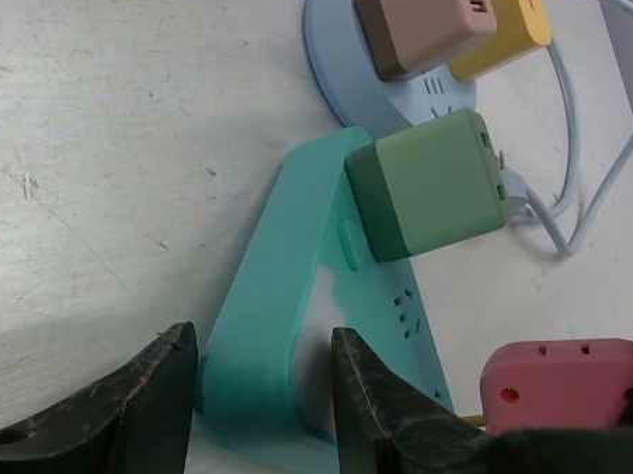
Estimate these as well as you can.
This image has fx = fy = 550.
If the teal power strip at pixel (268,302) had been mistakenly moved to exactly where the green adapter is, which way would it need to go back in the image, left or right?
left
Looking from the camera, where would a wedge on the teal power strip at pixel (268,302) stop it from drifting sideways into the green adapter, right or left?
right
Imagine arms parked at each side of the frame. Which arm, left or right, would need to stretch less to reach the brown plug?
right
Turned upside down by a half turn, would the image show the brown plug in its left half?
yes
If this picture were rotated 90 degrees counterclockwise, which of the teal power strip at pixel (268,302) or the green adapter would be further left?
the green adapter
